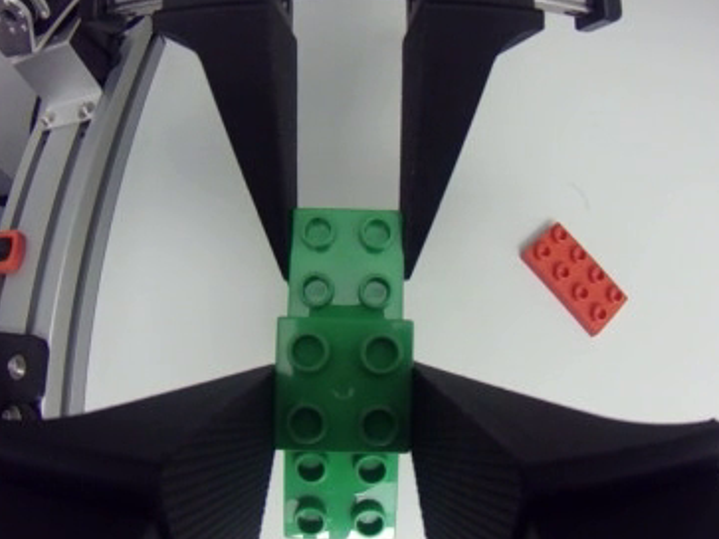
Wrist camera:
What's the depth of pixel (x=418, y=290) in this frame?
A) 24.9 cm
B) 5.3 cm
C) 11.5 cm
A
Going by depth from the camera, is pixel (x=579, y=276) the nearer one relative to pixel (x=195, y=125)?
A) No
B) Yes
B
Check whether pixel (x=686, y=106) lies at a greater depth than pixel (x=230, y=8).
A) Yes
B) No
A
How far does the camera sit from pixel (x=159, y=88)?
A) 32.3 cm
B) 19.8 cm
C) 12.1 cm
A
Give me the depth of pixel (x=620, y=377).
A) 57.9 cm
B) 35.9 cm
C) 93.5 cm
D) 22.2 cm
D
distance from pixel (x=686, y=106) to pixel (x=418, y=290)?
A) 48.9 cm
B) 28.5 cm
B
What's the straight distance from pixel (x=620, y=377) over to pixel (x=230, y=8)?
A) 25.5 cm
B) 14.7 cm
A
